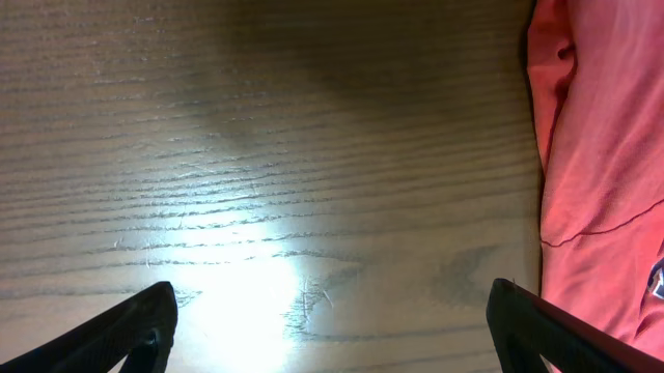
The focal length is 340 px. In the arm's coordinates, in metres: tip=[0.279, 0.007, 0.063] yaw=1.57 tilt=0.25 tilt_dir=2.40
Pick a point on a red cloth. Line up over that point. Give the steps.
Red cloth: pixel (596, 37)
Going straight down, the gripper lands at: (303, 218)
Gap right in the picture ≈ 0.121 m
Gap up in the picture ≈ 0.083 m
Picture right, in the arm's axes = (cos(yaw), sin(yaw)) = (cos(1.57), sin(1.57)) = (0.001, 1.000)
Picture up, in the arm's axes = (-sin(yaw), cos(yaw)) = (-1.000, 0.001)
Move = gap right · picture right + gap up · picture up = 0.121 · (0.001, 1.000) + 0.083 · (-1.000, 0.001) = (-0.083, 0.121) m
Goal = tip + move = (0.279, 0.007) + (-0.083, 0.121) = (0.196, 0.128) m
Length of the move = √((-0.083)² + 0.121²) = 0.147 m
Lined up before the move (within 0.02 m)? 0.147 ≥ 0.02, so no
